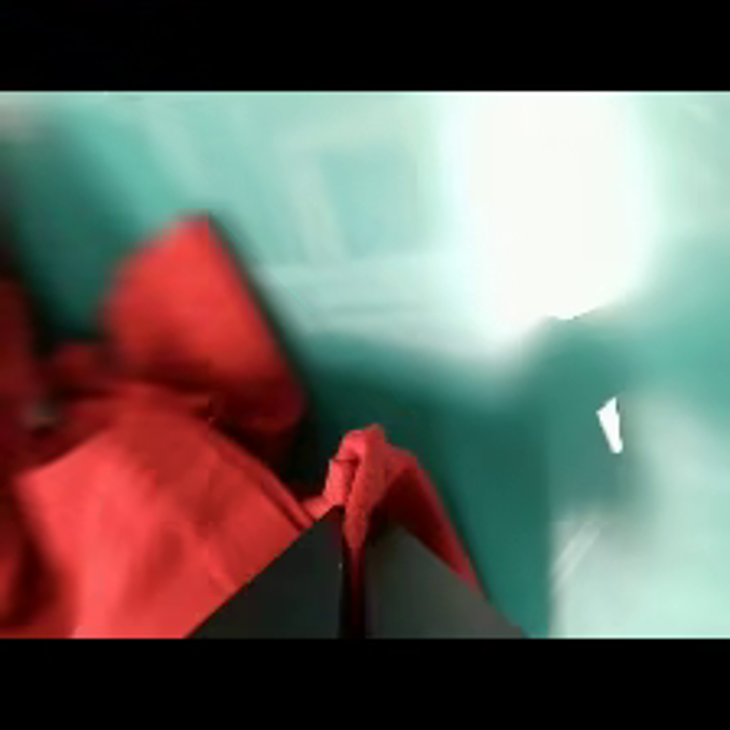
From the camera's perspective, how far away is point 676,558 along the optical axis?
186 millimetres

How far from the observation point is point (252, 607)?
11.3 cm

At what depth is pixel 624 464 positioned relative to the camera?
0.184 meters

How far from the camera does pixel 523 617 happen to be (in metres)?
0.221

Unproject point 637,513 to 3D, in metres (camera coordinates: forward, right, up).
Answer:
(0.187, 0.080, -0.027)

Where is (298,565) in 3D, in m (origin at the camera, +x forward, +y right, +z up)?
(0.129, -0.003, -0.028)

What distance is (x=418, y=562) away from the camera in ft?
0.425

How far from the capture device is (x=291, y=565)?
0.129 meters

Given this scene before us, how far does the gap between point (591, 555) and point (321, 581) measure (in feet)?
0.350

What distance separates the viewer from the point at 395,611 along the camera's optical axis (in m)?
0.112

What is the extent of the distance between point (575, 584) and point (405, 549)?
0.306ft

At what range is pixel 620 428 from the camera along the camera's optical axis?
0.180 metres

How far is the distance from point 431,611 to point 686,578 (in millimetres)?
108

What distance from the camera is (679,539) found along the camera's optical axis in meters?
0.184

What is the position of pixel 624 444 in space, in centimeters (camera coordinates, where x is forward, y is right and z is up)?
(18.1, 7.5, -1.0)
